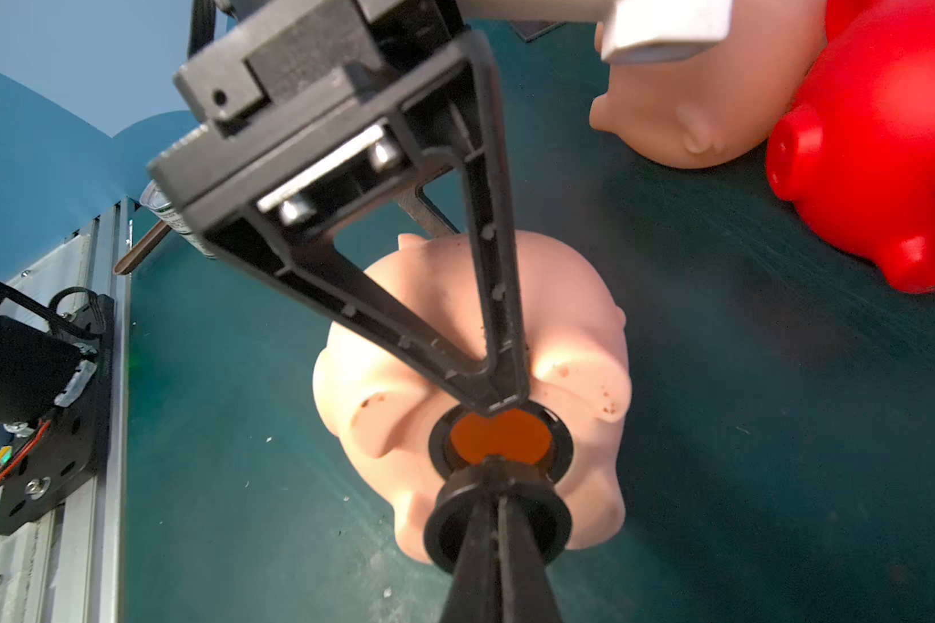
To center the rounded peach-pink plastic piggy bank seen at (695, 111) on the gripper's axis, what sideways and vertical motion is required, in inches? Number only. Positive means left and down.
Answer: [-4.3, -3.3]
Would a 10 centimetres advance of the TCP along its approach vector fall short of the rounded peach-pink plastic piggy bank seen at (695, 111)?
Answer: Yep
